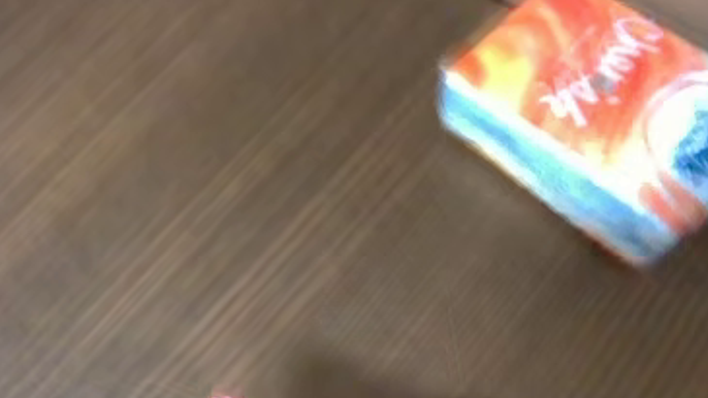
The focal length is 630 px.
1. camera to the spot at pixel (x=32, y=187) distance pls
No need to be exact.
The spot at pixel (x=32, y=187) is at a depth of 0.21 m.
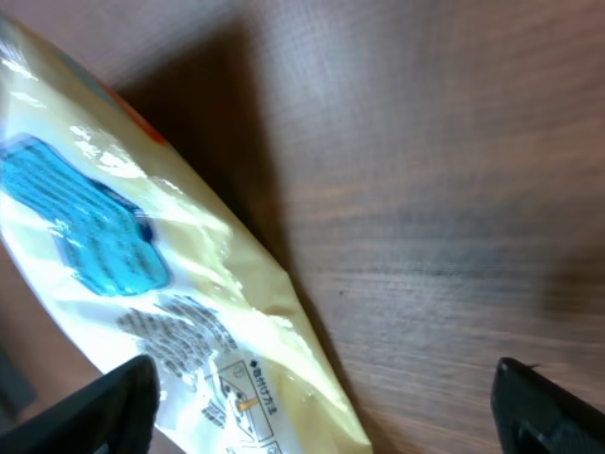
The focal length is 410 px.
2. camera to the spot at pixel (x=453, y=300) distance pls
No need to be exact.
The spot at pixel (x=453, y=300) is at a depth of 0.10 m.
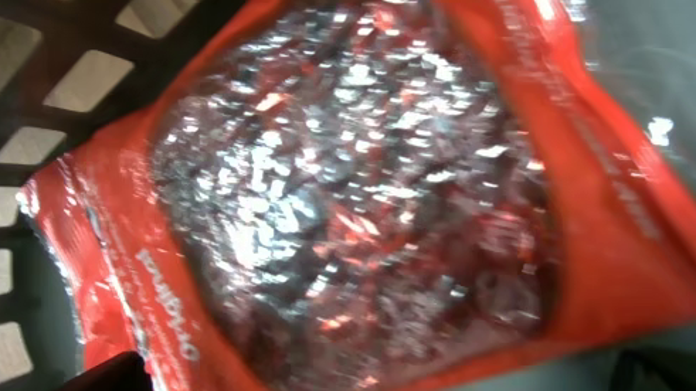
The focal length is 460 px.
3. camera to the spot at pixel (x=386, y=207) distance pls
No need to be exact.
The spot at pixel (x=386, y=207) is at a depth of 0.09 m.
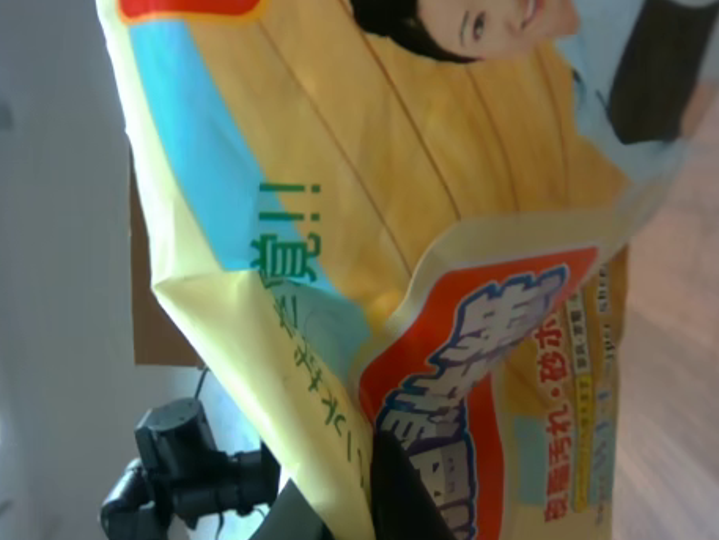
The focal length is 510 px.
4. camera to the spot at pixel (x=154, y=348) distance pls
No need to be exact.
The spot at pixel (x=154, y=348) is at a depth of 1.12 m.
